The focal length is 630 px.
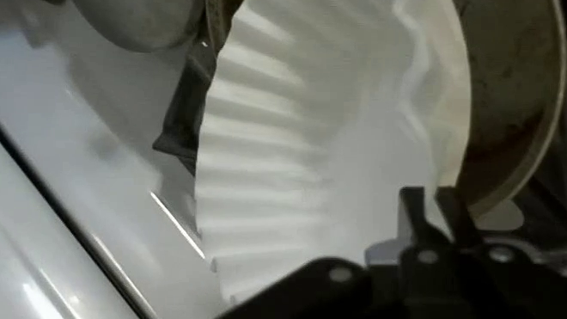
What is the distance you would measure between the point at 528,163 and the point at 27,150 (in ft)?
1.391

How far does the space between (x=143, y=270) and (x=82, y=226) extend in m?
0.059

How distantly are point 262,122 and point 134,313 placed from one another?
0.279 m

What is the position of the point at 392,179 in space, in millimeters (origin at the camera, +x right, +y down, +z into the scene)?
(33, 6, 187)

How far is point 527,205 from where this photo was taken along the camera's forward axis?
0.315 meters

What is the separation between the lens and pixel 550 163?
0.290 m

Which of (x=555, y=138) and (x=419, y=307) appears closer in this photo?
(x=419, y=307)

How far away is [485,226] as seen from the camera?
340mm

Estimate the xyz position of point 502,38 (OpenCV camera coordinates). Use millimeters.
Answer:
(93, -51, 262)

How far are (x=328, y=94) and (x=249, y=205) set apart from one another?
49 mm

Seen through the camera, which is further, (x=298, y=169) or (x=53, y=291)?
(x=53, y=291)

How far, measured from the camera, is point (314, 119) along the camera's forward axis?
220 mm

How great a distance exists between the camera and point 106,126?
563 millimetres

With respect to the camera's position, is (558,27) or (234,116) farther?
(234,116)

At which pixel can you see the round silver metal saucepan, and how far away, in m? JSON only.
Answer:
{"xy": [505, 39], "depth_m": 0.262}

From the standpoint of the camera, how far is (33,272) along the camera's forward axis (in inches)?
17.42

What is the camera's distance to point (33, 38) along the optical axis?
584mm

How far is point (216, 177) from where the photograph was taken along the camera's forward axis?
0.230 meters
